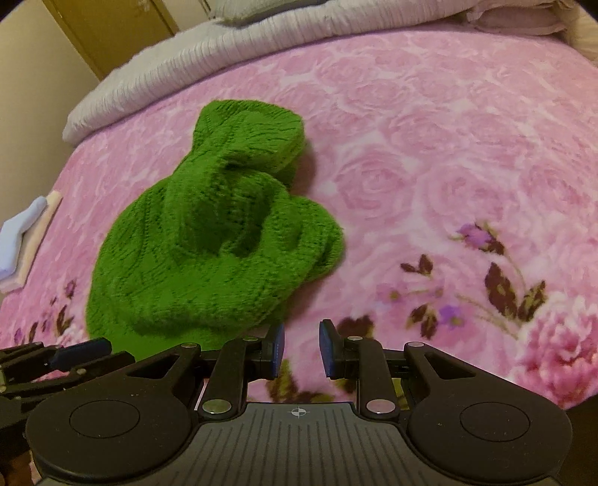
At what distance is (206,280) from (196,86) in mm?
640

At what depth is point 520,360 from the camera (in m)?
0.151

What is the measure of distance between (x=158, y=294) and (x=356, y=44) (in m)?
0.628

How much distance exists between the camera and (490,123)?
10.82 inches

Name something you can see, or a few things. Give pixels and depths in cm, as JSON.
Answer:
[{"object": "quilt", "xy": [209, 63], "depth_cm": 57.2}]

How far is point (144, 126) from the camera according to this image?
60.3 cm

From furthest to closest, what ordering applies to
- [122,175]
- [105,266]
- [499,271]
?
1. [122,175]
2. [105,266]
3. [499,271]

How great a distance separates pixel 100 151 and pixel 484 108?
947 mm

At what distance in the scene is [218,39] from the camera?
53.3 cm

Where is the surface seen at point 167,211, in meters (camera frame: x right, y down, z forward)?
(-0.135, -0.050, 0.267)

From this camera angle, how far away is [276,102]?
437mm

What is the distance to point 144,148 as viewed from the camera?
20.87 inches

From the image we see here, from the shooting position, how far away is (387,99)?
35.4 cm

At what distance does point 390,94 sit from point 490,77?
8.29 inches

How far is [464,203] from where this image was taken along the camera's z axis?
0.233 meters

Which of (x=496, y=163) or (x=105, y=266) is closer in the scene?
(x=496, y=163)

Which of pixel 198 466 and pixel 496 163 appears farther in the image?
pixel 496 163

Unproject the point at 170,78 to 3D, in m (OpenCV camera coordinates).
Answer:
(-0.349, -0.506, 0.601)
